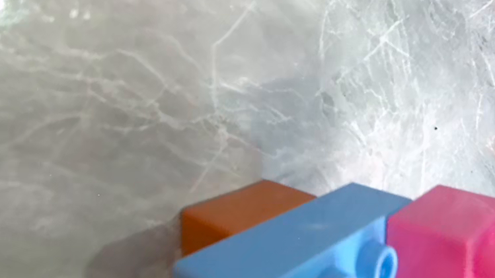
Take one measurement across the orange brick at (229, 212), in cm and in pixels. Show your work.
Real size ~ 3.2 cm
Edges: (181, 233), (289, 187)
Apparent size = sqrt((289 - 181)**2 + (233 - 187)**2) = 117 px
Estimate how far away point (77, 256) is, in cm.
9.3
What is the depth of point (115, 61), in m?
0.095
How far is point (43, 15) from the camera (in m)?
0.084
